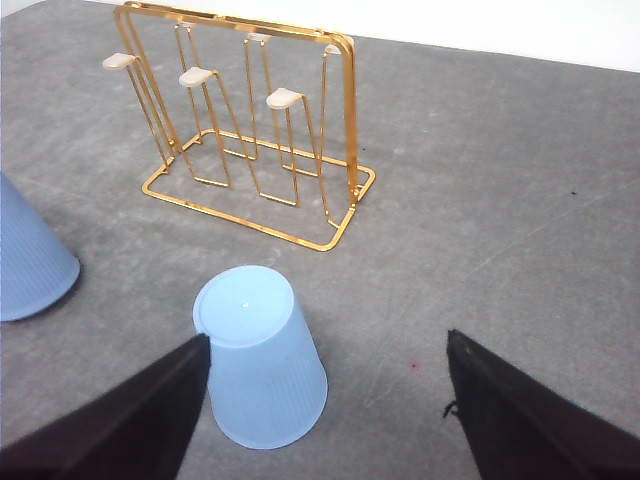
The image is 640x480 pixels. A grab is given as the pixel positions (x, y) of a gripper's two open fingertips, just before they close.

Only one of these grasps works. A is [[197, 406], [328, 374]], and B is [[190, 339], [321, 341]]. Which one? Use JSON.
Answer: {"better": "B", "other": "slips"}

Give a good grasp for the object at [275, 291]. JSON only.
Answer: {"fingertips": [[189, 370], [322, 322]]}

